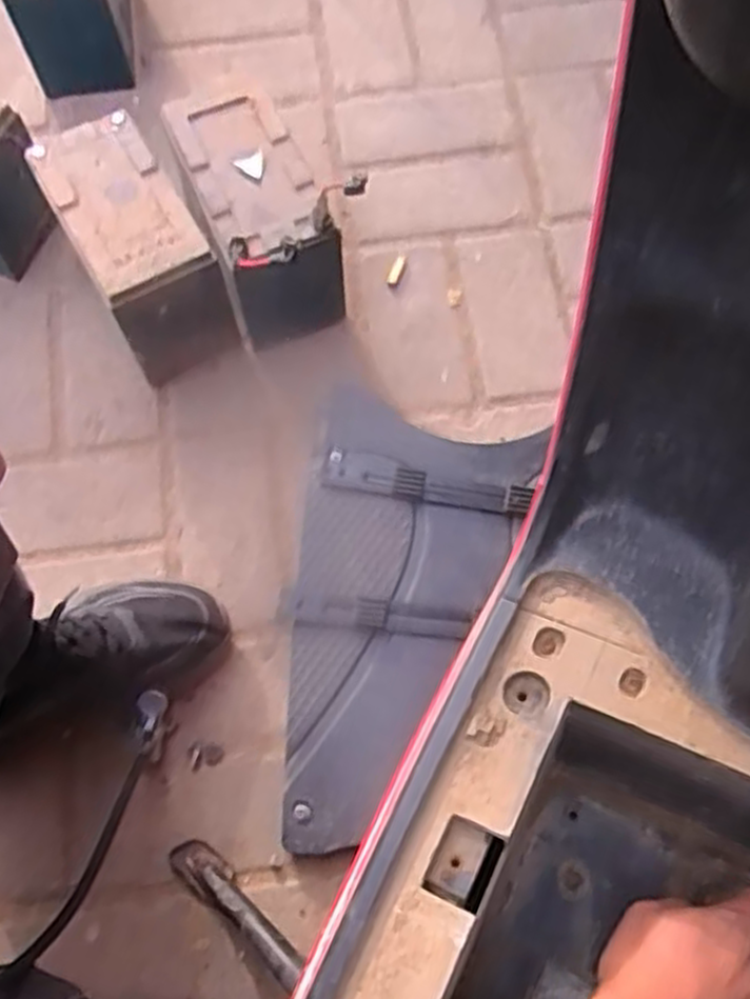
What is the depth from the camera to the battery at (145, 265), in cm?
75.8
